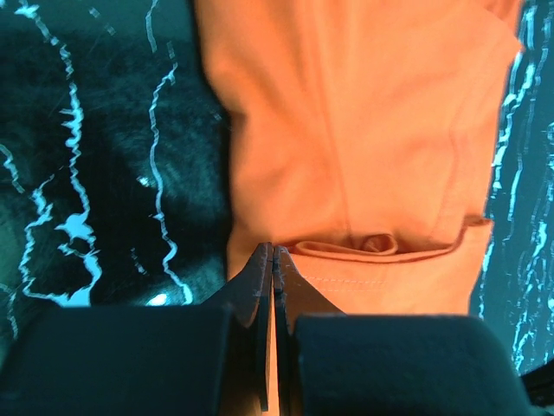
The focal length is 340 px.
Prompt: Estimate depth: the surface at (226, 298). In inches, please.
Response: About 3.4 in from the camera.

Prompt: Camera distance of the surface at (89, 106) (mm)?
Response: The camera is 114 mm from the surface at (89, 106).

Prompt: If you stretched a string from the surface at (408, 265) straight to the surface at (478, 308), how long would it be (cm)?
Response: About 17.3 cm apart.

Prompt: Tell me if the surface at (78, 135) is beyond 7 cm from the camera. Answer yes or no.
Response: Yes

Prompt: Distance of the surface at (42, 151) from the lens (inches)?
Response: It's roughly 4.3 in from the lens.

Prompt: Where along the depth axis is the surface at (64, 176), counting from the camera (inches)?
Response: The camera is 4.5 in from the surface at (64, 176).

